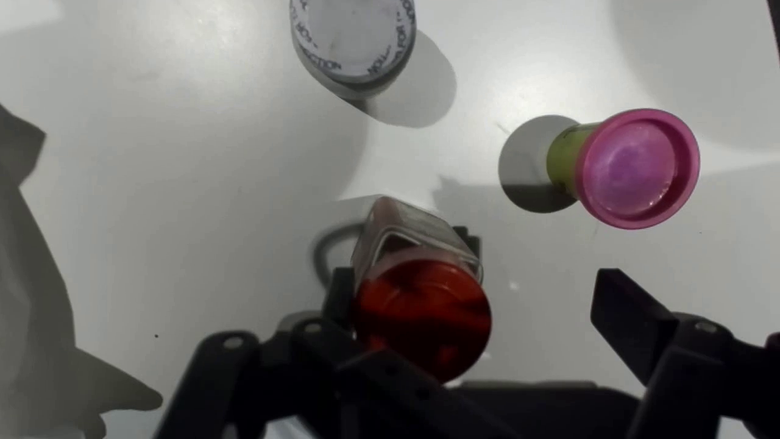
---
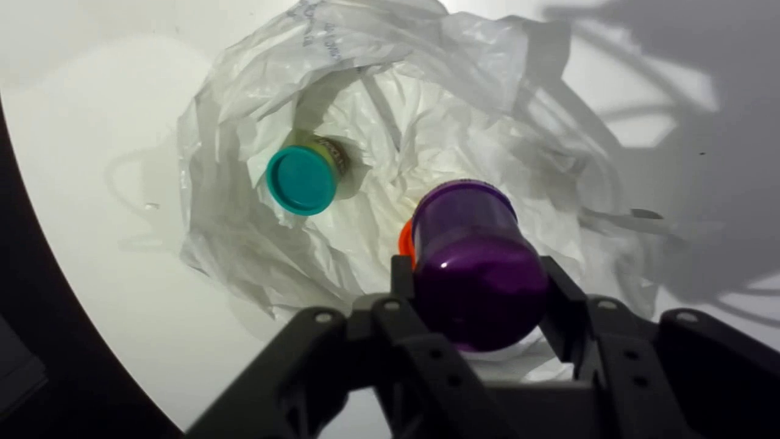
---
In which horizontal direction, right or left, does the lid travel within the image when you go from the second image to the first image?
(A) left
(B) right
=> B
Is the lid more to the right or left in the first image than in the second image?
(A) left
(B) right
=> B
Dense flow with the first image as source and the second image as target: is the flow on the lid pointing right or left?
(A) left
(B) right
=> A
